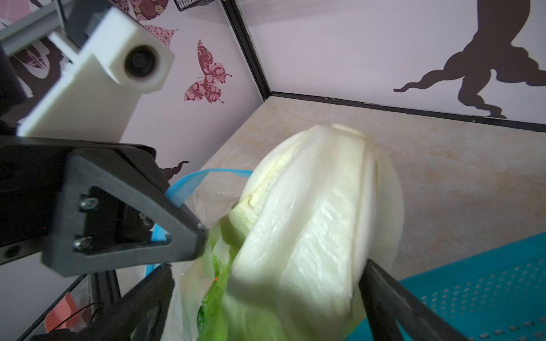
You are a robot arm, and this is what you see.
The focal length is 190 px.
Is it the case that the spot at column 329, row 200 lies farther from the camera than the spot at column 489, row 248? Answer yes or no. Answer: No
For my depth test, please say which of the spot at column 395, row 39 and the spot at column 187, row 96 is the farther object. Answer: The spot at column 187, row 96 is deeper.
what is distance of the spot at column 126, row 329 to the camera
A rough figure will do. Answer: It's 6 centimetres away.
What depth would a depth sensor at the camera report for the spot at column 147, row 126? A rough figure will do. Answer: I'd say 56 centimetres.
what is distance of the spot at column 52, row 159 to the camera
A rough figure will do. Answer: Depth: 10 centimetres.
